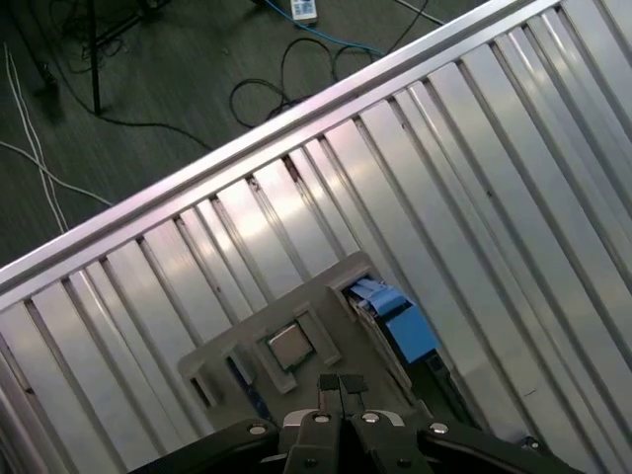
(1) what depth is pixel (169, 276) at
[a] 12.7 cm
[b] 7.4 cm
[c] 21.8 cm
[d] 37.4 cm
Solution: [d] 37.4 cm
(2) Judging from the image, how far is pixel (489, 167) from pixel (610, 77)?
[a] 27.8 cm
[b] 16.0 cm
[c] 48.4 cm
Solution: [b] 16.0 cm
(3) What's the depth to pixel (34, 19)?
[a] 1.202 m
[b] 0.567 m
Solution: [a] 1.202 m
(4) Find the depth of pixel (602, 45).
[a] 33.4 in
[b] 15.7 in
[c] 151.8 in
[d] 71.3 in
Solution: [b] 15.7 in
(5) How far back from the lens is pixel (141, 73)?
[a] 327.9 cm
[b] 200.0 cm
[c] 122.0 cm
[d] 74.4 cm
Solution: [c] 122.0 cm
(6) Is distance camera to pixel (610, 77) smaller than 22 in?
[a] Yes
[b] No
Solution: [a] Yes
